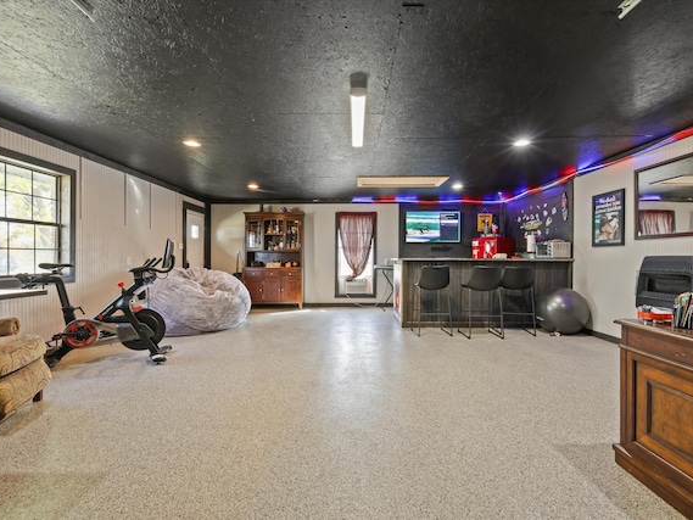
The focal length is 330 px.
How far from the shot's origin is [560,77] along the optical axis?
248 centimetres

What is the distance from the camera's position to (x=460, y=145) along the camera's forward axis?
13.4 feet

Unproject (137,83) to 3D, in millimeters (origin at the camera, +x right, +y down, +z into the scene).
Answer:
(-1669, -1410, 2664)

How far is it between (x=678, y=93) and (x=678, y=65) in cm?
56

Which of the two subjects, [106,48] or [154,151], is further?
[154,151]

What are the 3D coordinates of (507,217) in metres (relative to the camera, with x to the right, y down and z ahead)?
(3.79, -1.00, 7.70)

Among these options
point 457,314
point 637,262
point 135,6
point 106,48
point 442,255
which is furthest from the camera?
point 442,255

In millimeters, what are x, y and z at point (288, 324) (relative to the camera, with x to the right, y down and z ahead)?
(-1012, 1122, 5765)

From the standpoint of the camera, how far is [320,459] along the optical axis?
1857 millimetres

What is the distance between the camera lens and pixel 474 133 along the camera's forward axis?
3.67 meters

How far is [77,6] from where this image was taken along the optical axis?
6.07 feet

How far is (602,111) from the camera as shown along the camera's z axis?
121 inches

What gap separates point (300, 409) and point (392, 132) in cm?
293

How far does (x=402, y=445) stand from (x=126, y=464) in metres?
1.56

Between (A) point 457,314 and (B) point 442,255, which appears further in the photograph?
(B) point 442,255

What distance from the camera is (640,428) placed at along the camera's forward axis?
1690 mm

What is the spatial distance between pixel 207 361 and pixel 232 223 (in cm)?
504

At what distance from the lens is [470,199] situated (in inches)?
306

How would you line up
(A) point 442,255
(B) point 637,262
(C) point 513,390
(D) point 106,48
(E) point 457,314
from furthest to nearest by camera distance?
(A) point 442,255 → (E) point 457,314 → (B) point 637,262 → (C) point 513,390 → (D) point 106,48

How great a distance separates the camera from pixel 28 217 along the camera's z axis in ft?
12.9

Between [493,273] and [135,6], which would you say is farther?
[493,273]

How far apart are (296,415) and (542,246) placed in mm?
5158

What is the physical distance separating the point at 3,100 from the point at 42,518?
3.49m
